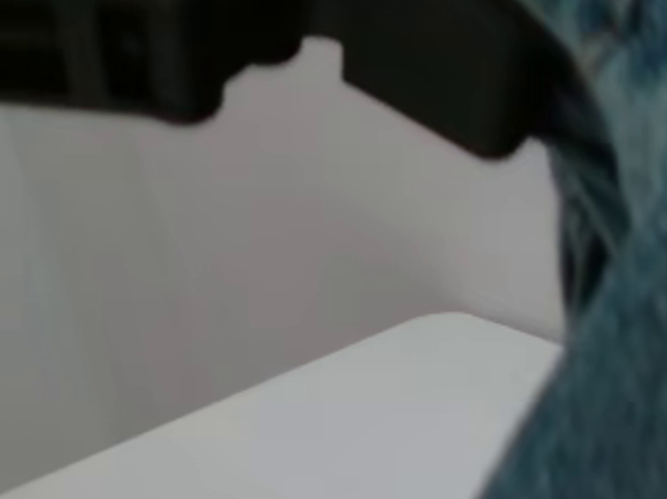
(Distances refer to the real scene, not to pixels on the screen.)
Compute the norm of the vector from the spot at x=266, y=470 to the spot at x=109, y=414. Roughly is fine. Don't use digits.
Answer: Seventy-eight centimetres
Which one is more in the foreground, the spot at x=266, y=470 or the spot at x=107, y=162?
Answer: The spot at x=266, y=470
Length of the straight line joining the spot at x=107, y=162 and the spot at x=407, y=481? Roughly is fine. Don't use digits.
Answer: Fifty-nine centimetres
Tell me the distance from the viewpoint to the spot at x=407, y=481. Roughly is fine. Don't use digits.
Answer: Fifty-six centimetres
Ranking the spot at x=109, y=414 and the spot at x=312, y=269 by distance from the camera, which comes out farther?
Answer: The spot at x=109, y=414
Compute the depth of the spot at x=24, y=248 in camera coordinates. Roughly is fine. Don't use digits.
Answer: One hundred twenty-six centimetres
